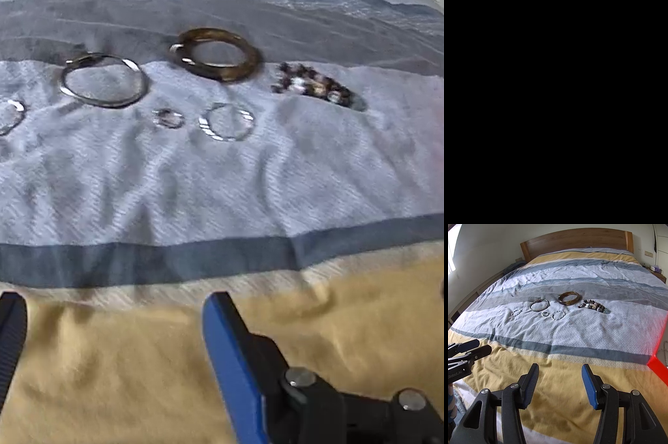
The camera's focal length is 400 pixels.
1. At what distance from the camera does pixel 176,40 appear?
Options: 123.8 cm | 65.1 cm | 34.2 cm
34.2 cm
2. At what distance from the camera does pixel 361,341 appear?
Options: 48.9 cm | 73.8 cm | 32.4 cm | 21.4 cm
21.4 cm
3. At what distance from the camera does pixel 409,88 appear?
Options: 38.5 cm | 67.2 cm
38.5 cm
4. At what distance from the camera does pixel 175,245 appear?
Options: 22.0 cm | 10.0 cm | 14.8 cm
22.0 cm
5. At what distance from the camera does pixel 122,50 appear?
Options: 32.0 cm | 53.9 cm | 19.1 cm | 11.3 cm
32.0 cm
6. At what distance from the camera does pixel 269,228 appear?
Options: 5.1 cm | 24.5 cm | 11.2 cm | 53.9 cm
24.5 cm
